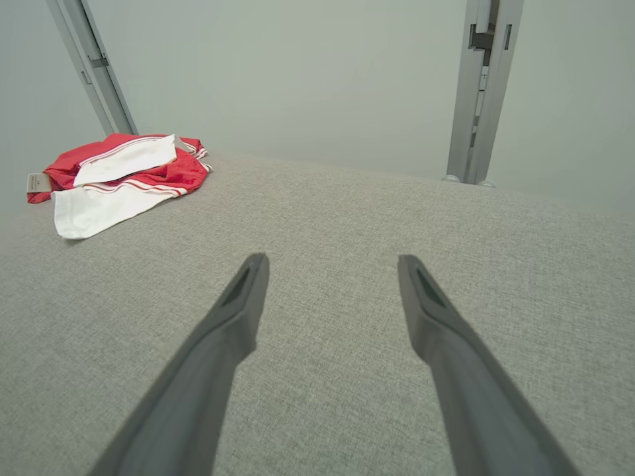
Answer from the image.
Where along the depth axis is the spot at (495, 106), counting from the camera? Roughly is fine. Tell me briefly.
Somewhere near 22 inches.
i need the depth for the spot at (524, 376)
Roughly is fine. Tell me briefly.
About 7 inches from the camera.
What distance is there between the spot at (524, 376) and the spot at (576, 129)? Roughly is fine. Tell me briefly.
~21 inches
Which is nearer to the camera, would you say: the spot at (40, 51) or the spot at (107, 194)? Tell me briefly.
The spot at (107, 194), by the look of it.
If you stretched a string from the spot at (361, 241) straight to the spot at (40, 51), how long would it be? Roughly is fine. Tell me briefly.
Approximately 41 inches.
Find the real distance, not the image one, between the spot at (495, 106) and the spot at (107, 194). Roughly is fine. Tell me briefly.
About 24 inches.
What's the depth to the spot at (576, 129)? Roughly is fine. Answer in a sentence.
The camera is 20 inches from the spot at (576, 129).
